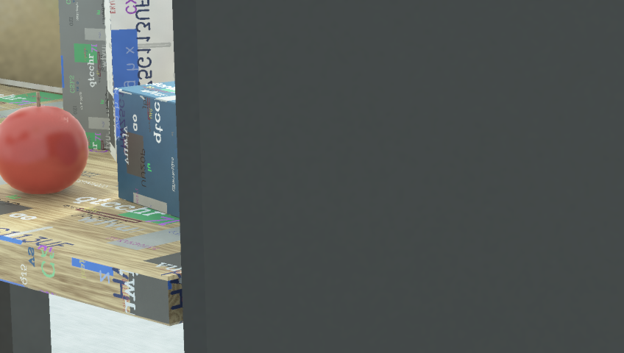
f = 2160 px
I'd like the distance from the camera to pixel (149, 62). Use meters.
Its depth is about 1.59 meters.

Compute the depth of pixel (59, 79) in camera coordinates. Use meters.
It's roughly 1.91 meters from the lens.

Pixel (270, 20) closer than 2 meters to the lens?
Yes.

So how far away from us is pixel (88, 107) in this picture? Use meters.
Roughly 1.66 meters from the viewpoint.

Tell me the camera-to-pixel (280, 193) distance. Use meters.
The camera is 1.25 meters from pixel (280, 193).

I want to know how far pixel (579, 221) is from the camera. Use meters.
1.45 meters, roughly.

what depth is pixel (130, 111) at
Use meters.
It's about 1.45 meters away.

